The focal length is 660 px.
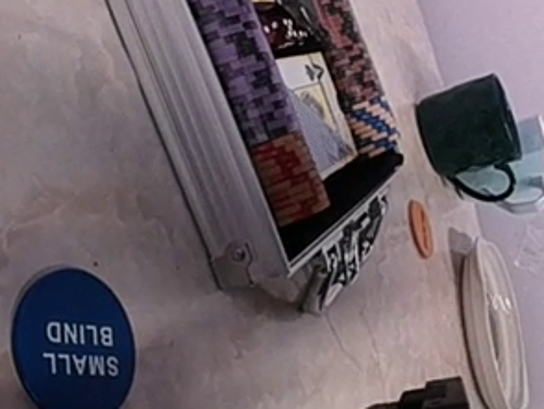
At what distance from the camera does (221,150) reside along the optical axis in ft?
0.816

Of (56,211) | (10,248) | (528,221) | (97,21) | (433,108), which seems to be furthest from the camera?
(528,221)

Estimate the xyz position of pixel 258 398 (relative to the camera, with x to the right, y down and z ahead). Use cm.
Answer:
(-0.5, 8.2, 27.1)

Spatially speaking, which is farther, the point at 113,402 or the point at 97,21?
the point at 97,21

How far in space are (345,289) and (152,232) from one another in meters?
0.167

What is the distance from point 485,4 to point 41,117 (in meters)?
0.790

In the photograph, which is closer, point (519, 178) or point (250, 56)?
point (250, 56)

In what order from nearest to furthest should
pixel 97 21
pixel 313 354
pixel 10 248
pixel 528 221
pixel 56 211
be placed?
pixel 10 248 < pixel 56 211 < pixel 97 21 < pixel 313 354 < pixel 528 221

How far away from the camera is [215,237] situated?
0.262 metres

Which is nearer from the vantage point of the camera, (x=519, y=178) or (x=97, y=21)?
(x=97, y=21)

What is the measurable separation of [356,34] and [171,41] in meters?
0.170

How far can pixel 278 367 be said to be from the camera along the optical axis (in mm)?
293

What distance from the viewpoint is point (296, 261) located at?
0.856 ft

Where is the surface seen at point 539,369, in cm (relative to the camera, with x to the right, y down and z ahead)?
(35.6, 20.8, 79.5)

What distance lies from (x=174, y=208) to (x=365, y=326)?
179mm

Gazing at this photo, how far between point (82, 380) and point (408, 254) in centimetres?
35.3

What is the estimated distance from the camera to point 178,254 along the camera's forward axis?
25.1cm

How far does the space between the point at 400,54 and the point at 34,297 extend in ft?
1.788

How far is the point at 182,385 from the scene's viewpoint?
231 millimetres

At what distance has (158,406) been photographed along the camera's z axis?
217 millimetres

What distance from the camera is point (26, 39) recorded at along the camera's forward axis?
8.19 inches

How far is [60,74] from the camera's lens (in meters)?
0.218

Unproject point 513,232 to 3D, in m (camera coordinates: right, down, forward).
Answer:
(0.319, 0.032, 0.825)
